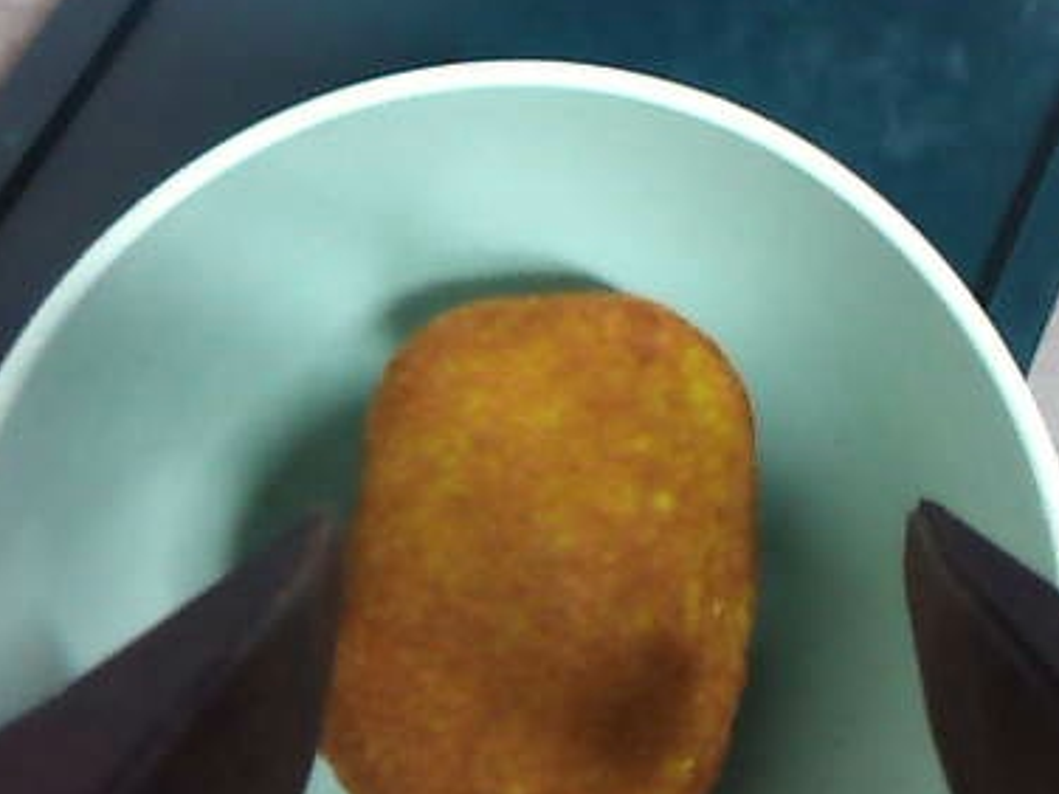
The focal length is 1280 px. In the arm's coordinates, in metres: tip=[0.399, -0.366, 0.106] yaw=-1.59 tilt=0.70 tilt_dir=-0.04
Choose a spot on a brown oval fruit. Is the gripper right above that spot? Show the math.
Brown oval fruit: at (544, 612)
Spot straight below the gripper: (634, 569)
Offset right in the picture ≈ -0.011 m
Offset up in the picture ≈ -0.004 m
Picture right, in the arm's axes = (cos(yaw), sin(yaw)) = (cos(-1.59), sin(-1.59)) = (-0.019, -1.000)
Picture up, in the arm's axes = (-sin(yaw), cos(yaw)) = (1.000, -0.019)
Move = offset right × picture right + offset up × picture up = -0.011 × (-0.019, -1.000) + (-0.004) × (1.000, -0.019) = (-0.004, 0.011) m
Goal = tip + move = (0.399, -0.366) + (-0.004, 0.011) = (0.395, -0.355) m
Distance to move = √((-0.004)² + 0.011²) = 0.012 m
Lined up (within 0.02 m)? 0.012 < 0.02, so yes
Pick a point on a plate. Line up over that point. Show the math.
Plate: at (835, 378)
Spot straight below the gripper: (634, 569)
Offset right in the picture ≈ 0.027 m
Offset up in the picture ≈ 0.025 m
Picture right, in the arm's axes = (cos(yaw), sin(yaw)) = (cos(-1.59), sin(-1.59)) = (-0.019, -1.000)
Picture up, in the arm's axes = (-sin(yaw), cos(yaw)) = (1.000, -0.019)
Move = offset right × picture right + offset up × picture up = 0.027 × (-0.019, -1.000) + 0.025 × (1.000, -0.019) = (0.024, -0.027) m
Goal = tip + move = (0.399, -0.366) + (0.024, -0.027) = (0.423, -0.393) m
Distance to move = √(0.024² + (-0.027)²) = 0.036 m
Already lined up (within 0.02 m)? 0.036 ≥ 0.02, so no
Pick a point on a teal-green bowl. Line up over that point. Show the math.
Teal-green bowl: at (133, 437)
Spot straight below the gripper: (634, 569)
Offset right in the picture ≈ -0.061 m
Offset up in the picture ≈ 0.017 m
Picture right, in the arm's axes = (cos(yaw), sin(yaw)) = (cos(-1.59), sin(-1.59)) = (-0.019, -1.000)
Picture up, in the arm's axes = (-sin(yaw), cos(yaw)) = (1.000, -0.019)
Move = offset right × picture right + offset up × picture up = -0.061 × (-0.019, -1.000) + 0.017 × (1.000, -0.019) = (0.018, 0.061) m
Goal = tip + move = (0.399, -0.366) + (0.018, 0.061) = (0.417, -0.305) m
Distance to move = √(0.018² + 0.061²) = 0.064 m
Already lined up (within 0.02 m)? 0.064 ≥ 0.02, so no
